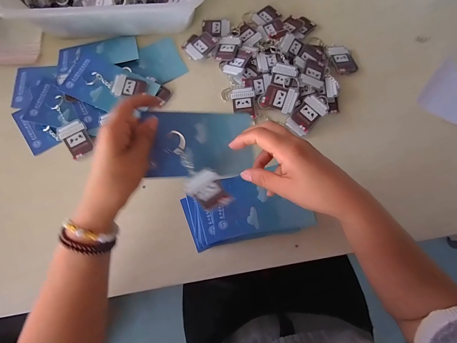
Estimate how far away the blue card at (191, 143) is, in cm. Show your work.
Endpoints: (140, 118), (252, 119)
Physical span ~ 13.2 cm
Span in pixels = sqrt((252 - 140)**2 + (119 - 118)**2) = 112 px
Focal length ~ 260 px
Depth = focal length * physical span / span in pixels = 260 * 13.2 / 112 = 30.6 cm
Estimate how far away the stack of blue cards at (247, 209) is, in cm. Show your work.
Endpoints: (193, 240), (314, 213)
Physical span ~ 17.2 cm
Span in pixels = sqrt((314 - 193)**2 + (240 - 213)**2) = 124 px
Depth = focal length * physical span / span in pixels = 260 * 17.2 / 124 = 36.1 cm
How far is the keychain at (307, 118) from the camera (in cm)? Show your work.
Endpoints: (320, 99), (292, 131)
Physical span ~ 6.6 cm
Span in pixels = sqrt((320 - 292)**2 + (131 - 99)**2) = 43 px
Depth = focal length * physical span / span in pixels = 260 * 6.6 / 43 = 39.9 cm
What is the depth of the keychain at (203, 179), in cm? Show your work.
Endpoints: (176, 151), (233, 200)
Physical span ~ 8.6 cm
Span in pixels = sqrt((233 - 176)**2 + (200 - 151)**2) = 75 px
Depth = focal length * physical span / span in pixels = 260 * 8.6 / 75 = 29.8 cm
